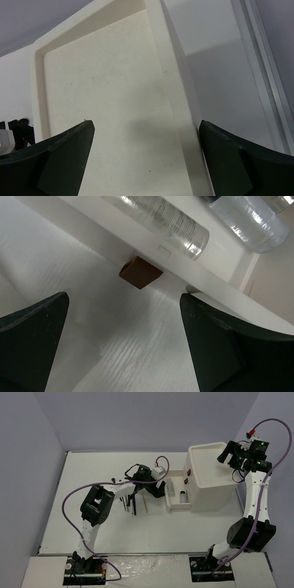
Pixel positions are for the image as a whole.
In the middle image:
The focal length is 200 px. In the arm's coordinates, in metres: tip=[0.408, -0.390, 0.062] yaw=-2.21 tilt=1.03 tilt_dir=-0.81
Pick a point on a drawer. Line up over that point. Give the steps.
Drawer: pixel (73, 199)
Going straight down, the gripper lands at: (116, 297)
Error right in the picture ~ -0.038 m
Error up in the picture ~ 0.048 m
Picture right, in the arm's axes = (cos(yaw), sin(yaw)) = (cos(-2.21), sin(-2.21)) = (-0.597, -0.803)
Picture up, in the arm's axes = (-sin(yaw), cos(yaw)) = (0.803, -0.597)
Move = error right * picture right + error up * picture up = -0.038 * (-0.597, -0.803) + 0.048 * (0.803, -0.597) = (0.061, 0.002) m
New position = tip + move = (0.408, -0.390) + (0.061, 0.002) = (0.469, -0.388) m
Length of the move = sqrt(0.061**2 + 0.002**2) = 0.061 m
Lined up to begin with (within 0.02 m)? 0.061 >= 0.02, so no
